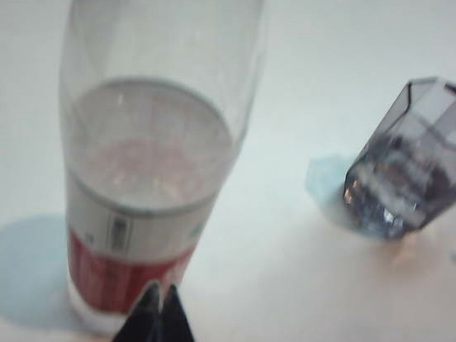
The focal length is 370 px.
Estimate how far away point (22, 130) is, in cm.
29.3
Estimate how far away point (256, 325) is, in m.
0.237
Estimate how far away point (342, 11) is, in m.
0.574
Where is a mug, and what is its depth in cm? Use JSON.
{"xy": [406, 164], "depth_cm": 25.5}
